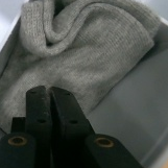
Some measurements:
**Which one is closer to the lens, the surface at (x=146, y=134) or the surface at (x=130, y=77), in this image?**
For the surface at (x=146, y=134) versus the surface at (x=130, y=77), closer to the camera is the surface at (x=146, y=134).

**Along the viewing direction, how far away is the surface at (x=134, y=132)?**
The depth of the surface at (x=134, y=132) is 9.0 cm.

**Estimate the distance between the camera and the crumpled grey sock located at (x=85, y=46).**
From where the picture was taken, the crumpled grey sock located at (x=85, y=46) is about 10.2 cm away.

